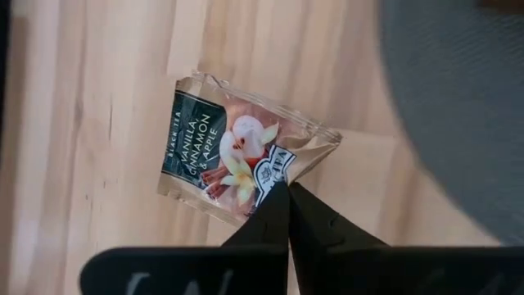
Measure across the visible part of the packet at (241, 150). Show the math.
True span ≈ 6.0 cm
Opposite edges: (214, 216), (264, 97)
Span in the image = sqrt((264 - 214)^2 + (216 - 97)^2) = 129 px
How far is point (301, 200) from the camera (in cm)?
8.5
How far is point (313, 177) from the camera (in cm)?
17.6
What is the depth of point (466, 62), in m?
0.155
